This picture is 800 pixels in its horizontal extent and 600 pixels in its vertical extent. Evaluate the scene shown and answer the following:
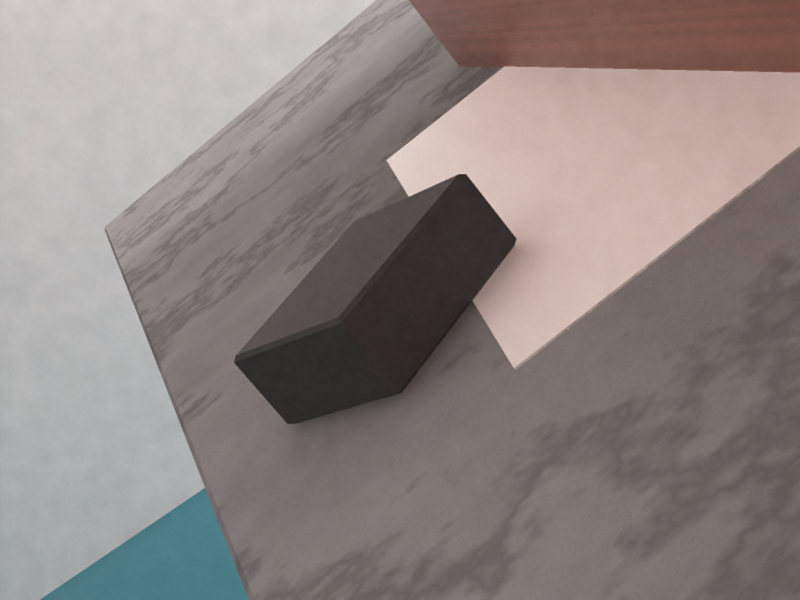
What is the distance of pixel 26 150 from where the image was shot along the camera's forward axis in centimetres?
341.7

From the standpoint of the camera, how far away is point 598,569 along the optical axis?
0.236 m

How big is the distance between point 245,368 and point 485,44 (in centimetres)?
24.2

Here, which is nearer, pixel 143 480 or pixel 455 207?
pixel 455 207

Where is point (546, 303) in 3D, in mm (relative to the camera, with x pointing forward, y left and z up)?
(345, -34, -1)

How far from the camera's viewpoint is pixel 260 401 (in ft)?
1.436

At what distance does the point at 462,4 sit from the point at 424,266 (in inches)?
8.90

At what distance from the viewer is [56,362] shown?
142.56 inches

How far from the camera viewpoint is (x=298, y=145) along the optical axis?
768 millimetres

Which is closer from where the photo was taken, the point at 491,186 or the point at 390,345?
the point at 390,345

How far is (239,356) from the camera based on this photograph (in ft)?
1.275

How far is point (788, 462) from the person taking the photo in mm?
225

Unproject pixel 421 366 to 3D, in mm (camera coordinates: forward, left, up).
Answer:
(367, -5, -16)

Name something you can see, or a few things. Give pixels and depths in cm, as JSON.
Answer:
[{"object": "block", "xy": [377, 302], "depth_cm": 36.1}]

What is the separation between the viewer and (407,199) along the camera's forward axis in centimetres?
40.3

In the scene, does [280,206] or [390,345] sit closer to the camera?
[390,345]

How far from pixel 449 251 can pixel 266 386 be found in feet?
0.196

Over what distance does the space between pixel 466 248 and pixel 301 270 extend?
0.536 ft
